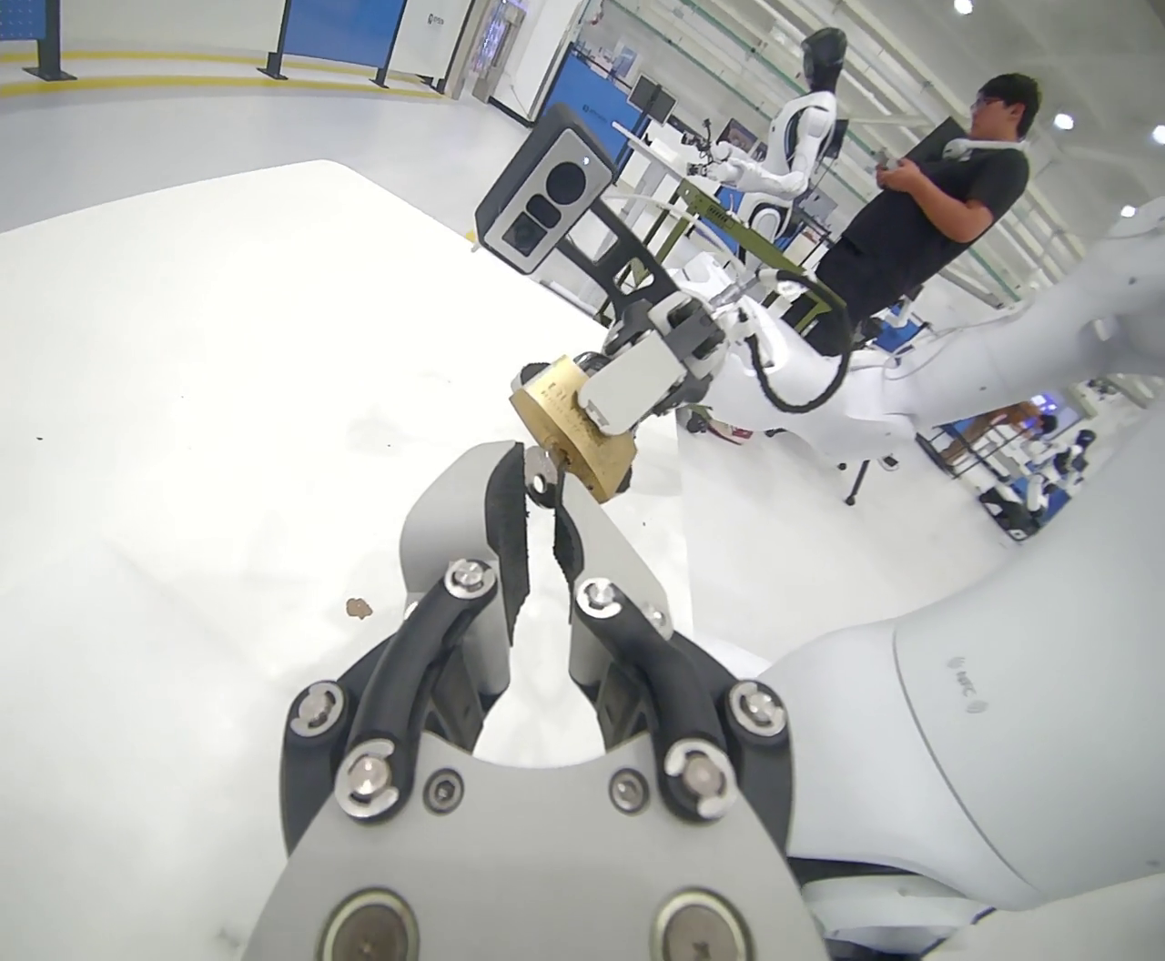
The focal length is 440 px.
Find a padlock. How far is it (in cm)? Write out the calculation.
Location: (570, 429)
Edge pixels: (536, 375), (619, 485)
Size in pixels = √((619 - 536)² + (485 - 375)²) = 138 px
Physical size ≈ 4.5 cm
Depth = focal length · physical size / size in pixels = 440 · 4.5 / 138 = 14.3 cm
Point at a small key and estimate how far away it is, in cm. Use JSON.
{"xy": [546, 473], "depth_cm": 13.0}
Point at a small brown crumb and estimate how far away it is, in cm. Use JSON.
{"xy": [359, 605], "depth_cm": 23.9}
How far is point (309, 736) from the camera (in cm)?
6.8
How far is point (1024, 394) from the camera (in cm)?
38.5
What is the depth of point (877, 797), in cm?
28.6
